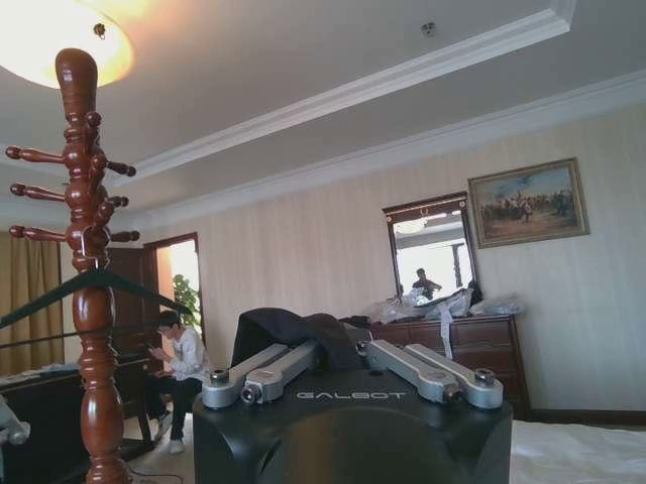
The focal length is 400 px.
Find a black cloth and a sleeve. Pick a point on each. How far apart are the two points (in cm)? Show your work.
Black cloth: pixel (185, 390), depth ≈ 361.6 cm
Sleeve: pixel (189, 363), depth ≈ 366.8 cm
Difference in the image plane ≈ 23.8 cm
Depth difference = 366.8 - 361.6 = 5.2 cm
Total distance = √(difference in the image plane² + depth difference²) = √(23.8² + 5.2²) = 24.4 cm
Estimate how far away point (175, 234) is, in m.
5.003
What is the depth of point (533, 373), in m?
3.087
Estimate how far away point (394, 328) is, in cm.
314.8
